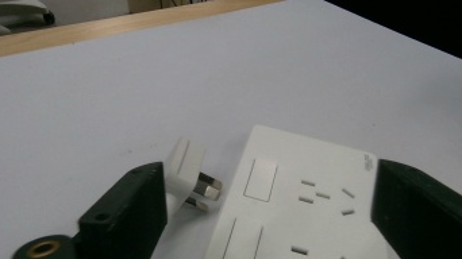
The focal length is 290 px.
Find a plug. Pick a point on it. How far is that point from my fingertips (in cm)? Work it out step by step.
Where the fingertips would meet: pixel (264, 181), depth ~ 11.4 cm
Plug: pixel (185, 180), depth ~ 15.0 cm
Forward = object depth - fingertip depth = 15.0 - 11.4 = 3.6 cm
Right of the fingertips ~ -3.7 cm
Down from the fingertips ~ 0.2 cm
Straight-line distance = sqrt(forward**2 + right**2 + down**2) = sqrt(3.6**2 + (-3.7)**2 + 0.2**2) = 5.2 cm
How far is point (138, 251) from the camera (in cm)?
8.2
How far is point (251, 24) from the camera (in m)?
0.386
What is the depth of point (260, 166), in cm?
17.1
